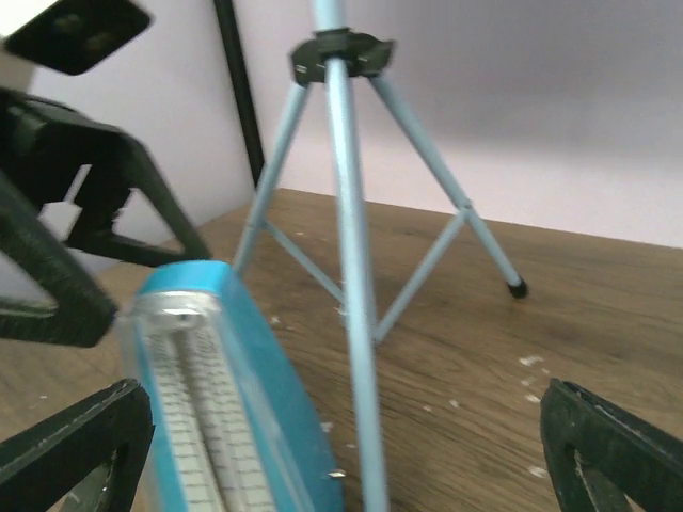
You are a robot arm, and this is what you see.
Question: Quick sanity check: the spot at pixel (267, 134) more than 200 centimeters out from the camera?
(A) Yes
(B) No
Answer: (B) No

